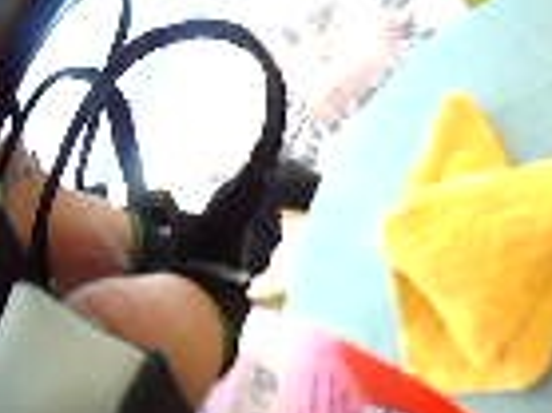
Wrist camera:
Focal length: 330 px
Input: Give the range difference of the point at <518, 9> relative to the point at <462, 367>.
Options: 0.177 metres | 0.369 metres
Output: 0.177 metres
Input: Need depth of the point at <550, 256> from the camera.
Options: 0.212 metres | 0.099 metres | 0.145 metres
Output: 0.099 metres
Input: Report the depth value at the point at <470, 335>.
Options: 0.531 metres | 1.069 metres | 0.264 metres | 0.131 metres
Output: 0.131 metres
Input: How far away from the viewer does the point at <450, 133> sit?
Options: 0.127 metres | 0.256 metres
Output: 0.256 metres
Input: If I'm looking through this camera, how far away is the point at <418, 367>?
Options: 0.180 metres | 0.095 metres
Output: 0.180 metres
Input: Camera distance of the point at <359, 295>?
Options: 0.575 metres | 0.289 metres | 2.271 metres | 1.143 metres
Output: 0.289 metres
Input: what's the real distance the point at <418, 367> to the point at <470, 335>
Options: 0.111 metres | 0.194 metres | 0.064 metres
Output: 0.064 metres
